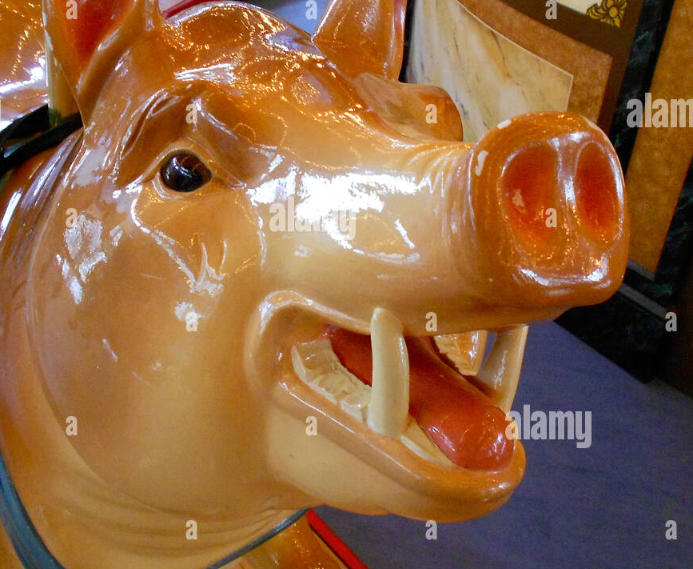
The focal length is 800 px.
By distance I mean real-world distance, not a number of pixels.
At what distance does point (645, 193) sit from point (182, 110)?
1.99 meters

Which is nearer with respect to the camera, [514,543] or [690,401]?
[514,543]

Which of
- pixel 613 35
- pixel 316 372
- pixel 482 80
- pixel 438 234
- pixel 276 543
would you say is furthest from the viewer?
pixel 482 80

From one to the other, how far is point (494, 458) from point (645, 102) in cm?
194

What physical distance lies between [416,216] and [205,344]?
0.17m

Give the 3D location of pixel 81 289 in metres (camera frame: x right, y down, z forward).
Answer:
(-0.20, 0.00, 0.59)

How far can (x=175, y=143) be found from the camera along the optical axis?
566 millimetres

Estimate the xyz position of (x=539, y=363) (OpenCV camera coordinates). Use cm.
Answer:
(57, 23, 239)

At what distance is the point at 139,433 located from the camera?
0.58 m

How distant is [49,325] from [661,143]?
197cm

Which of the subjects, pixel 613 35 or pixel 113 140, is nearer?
pixel 113 140

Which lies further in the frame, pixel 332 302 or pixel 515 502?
pixel 515 502

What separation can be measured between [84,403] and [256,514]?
0.17 meters

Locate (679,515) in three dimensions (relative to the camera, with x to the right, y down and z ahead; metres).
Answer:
(0.79, 0.55, 1.96)

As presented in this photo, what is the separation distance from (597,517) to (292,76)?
5.35 feet

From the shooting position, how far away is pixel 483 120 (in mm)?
2868

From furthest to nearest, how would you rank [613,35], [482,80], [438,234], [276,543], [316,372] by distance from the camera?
[482,80] > [613,35] > [276,543] > [316,372] > [438,234]

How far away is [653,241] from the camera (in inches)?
91.4

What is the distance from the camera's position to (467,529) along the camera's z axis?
1.84 m

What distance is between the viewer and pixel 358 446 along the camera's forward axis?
510mm

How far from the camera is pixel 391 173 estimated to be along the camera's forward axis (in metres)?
0.49

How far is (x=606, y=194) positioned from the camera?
0.45 meters

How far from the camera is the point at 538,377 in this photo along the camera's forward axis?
2.33 m
